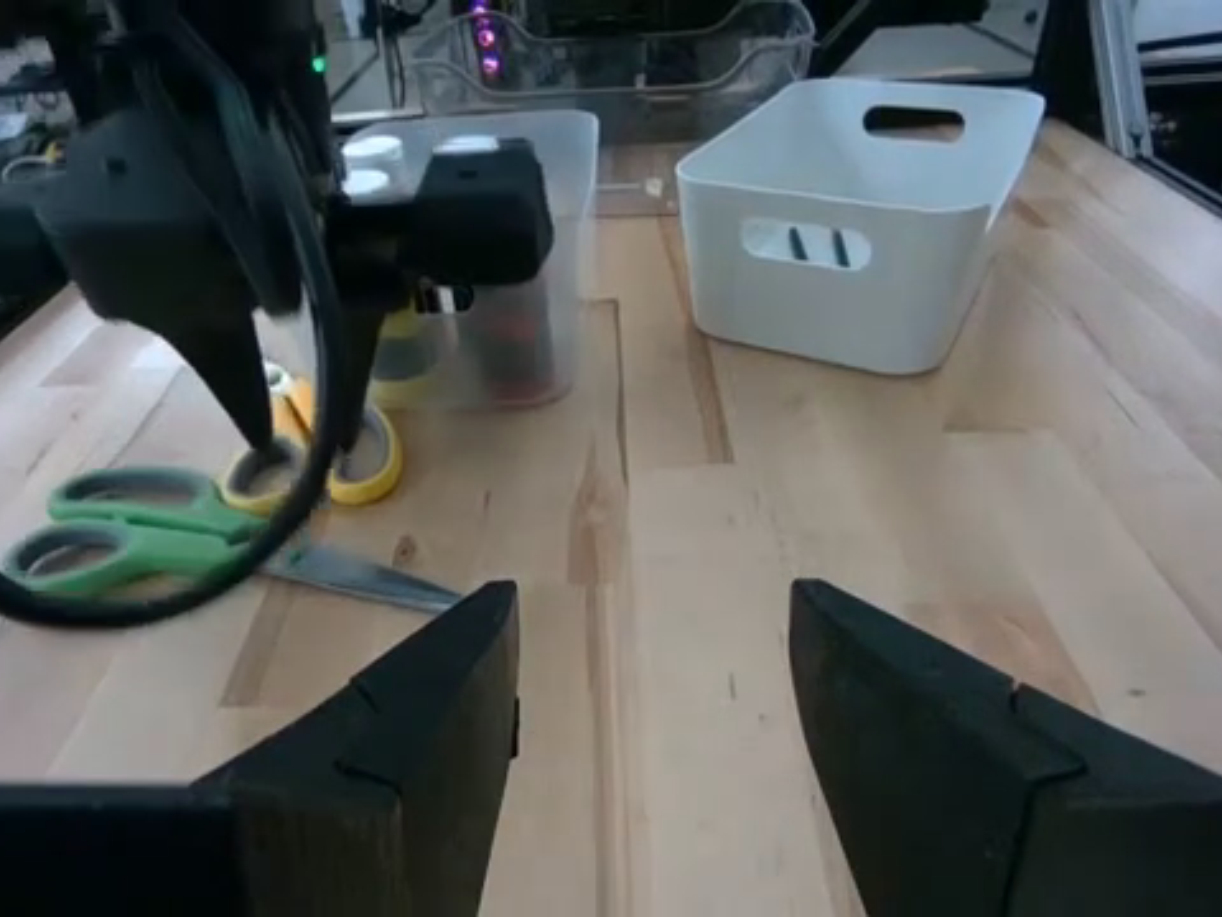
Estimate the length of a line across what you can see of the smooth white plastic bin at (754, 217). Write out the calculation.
True size: about 12.9 cm
Opposite edges: (682, 212), (989, 234)
Size in pixels = sqrt((989 - 682)^2 + (234 - 212)^2) = 308 px
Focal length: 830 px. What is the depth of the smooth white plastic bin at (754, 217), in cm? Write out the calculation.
Depth = focal length * true size / size in pixels = 830 * 12.9 / 308 = 34.8 cm
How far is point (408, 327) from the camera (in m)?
0.36
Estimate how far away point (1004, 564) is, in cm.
27.9
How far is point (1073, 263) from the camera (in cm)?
44.7
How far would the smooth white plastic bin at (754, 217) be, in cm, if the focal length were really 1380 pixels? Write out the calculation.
Depth = focal length * true size / size in pixels = 1380 * 12.9 / 308 = 57.8 cm
